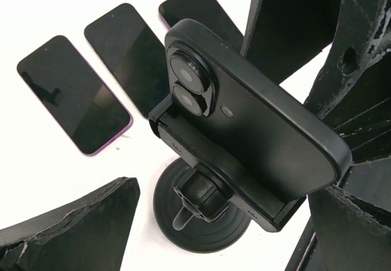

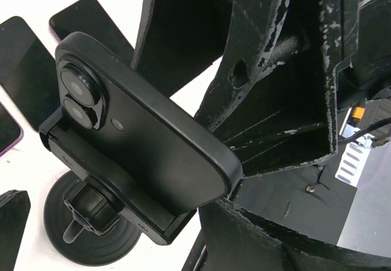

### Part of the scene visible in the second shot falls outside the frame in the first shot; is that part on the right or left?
right

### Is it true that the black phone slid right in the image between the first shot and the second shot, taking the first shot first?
no

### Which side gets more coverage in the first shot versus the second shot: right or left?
left

